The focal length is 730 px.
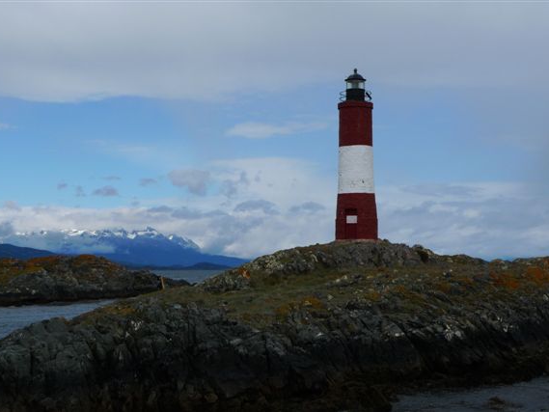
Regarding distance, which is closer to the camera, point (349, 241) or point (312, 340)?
point (312, 340)

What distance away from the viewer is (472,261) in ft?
138

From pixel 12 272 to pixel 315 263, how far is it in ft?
150

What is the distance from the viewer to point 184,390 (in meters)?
23.0

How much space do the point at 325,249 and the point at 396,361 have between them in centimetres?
1311

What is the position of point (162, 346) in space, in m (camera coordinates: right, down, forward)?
(-3.68, 4.63, 23.85)

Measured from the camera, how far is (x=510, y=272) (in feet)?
114

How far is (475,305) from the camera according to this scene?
1159 inches

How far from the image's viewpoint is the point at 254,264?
120 ft

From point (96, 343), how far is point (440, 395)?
1158 centimetres

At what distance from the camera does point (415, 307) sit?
28008mm

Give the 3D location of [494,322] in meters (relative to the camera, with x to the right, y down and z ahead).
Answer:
(8.67, 4.60, 28.80)

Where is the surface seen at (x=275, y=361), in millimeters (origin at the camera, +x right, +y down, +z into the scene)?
(31, 5098, 23877)

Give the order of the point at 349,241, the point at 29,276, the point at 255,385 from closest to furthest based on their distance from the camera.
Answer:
the point at 255,385, the point at 349,241, the point at 29,276

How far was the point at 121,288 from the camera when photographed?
255ft

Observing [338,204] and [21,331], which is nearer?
[21,331]

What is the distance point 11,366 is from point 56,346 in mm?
1534

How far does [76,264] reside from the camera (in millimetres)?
78237

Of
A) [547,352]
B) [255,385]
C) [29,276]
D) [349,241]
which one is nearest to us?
[255,385]

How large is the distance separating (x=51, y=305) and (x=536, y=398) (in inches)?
2029

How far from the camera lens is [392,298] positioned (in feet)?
93.1

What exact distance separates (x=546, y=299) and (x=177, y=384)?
1758cm
